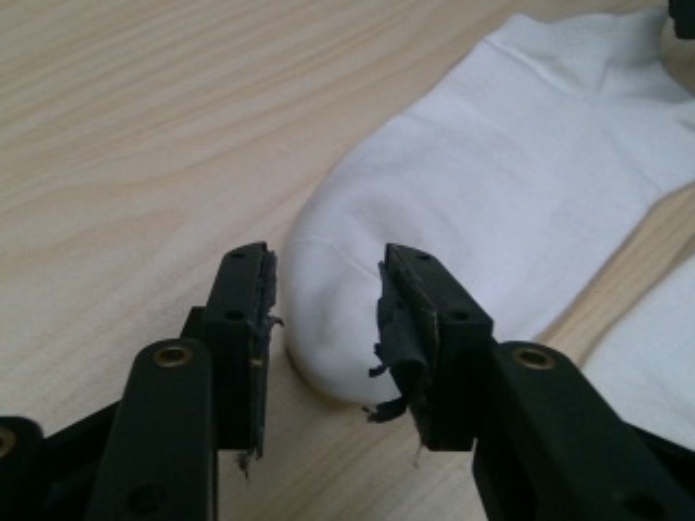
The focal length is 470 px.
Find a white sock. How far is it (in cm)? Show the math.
Location: (511, 176)
Edge pixels: (411, 107), (572, 297)
Size in the image = √((572 − 411)² + (297 − 107)²) = 249 px
Actual size ≈ 8.0 cm
Depth = focal length × actual size ÷ size in the image = 470 × 8.0 ÷ 249 = 15.1 cm
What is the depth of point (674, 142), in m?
0.17
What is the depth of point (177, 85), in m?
0.16
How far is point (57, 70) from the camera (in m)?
0.16
